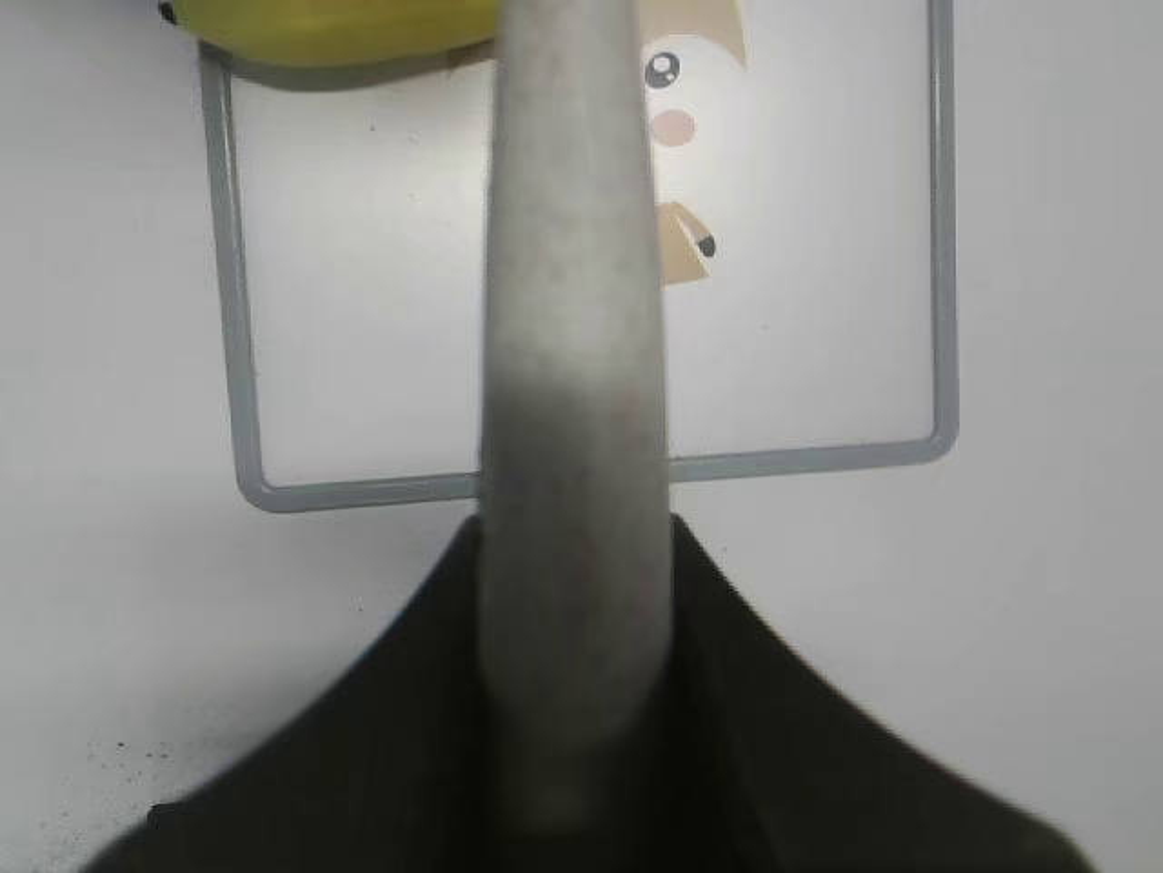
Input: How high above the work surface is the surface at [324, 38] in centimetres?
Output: 3.1 centimeters
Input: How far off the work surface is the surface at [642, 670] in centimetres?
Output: 18.7 centimeters
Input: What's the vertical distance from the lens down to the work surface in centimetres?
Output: 27.1 centimeters
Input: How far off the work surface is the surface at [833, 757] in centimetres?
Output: 20.8 centimeters
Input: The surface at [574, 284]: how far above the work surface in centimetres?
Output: 18.4 centimeters
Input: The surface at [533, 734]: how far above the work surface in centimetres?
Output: 18.7 centimeters
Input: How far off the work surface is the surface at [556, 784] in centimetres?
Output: 18.8 centimeters
